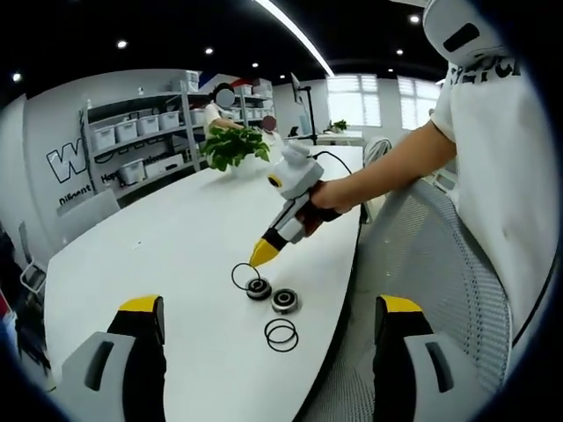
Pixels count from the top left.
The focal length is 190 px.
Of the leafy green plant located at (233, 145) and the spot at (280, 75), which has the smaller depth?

leafy green plant located at (233, 145)

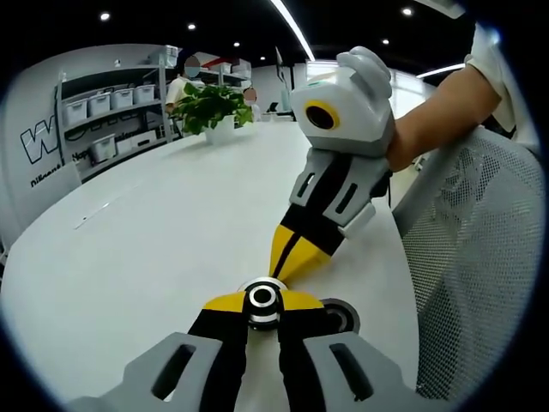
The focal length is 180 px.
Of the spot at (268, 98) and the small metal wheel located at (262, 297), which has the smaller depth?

small metal wheel located at (262, 297)

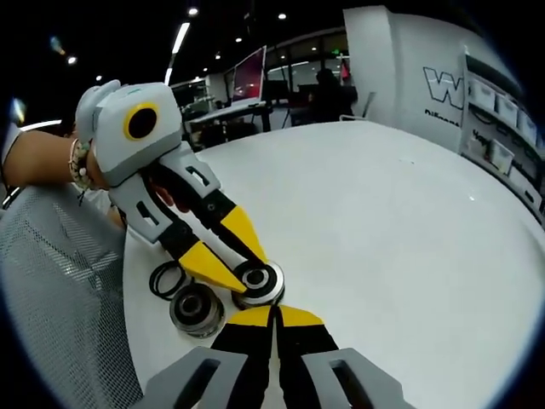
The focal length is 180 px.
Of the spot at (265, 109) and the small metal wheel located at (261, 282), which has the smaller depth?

small metal wheel located at (261, 282)

